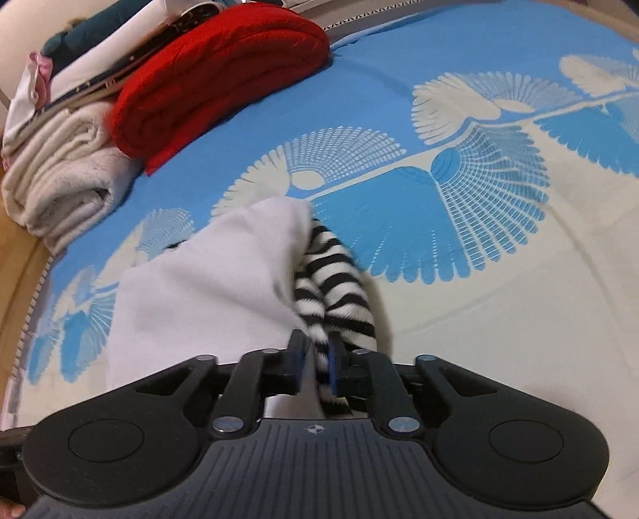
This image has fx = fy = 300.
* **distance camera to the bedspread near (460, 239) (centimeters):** 22
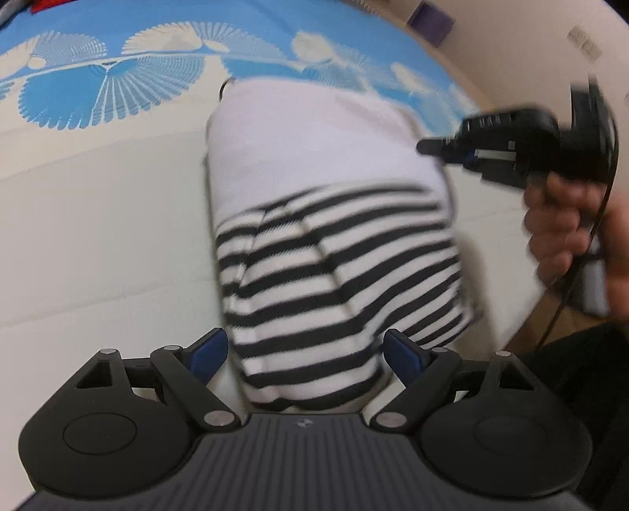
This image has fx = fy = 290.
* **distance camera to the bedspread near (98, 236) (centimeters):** 18
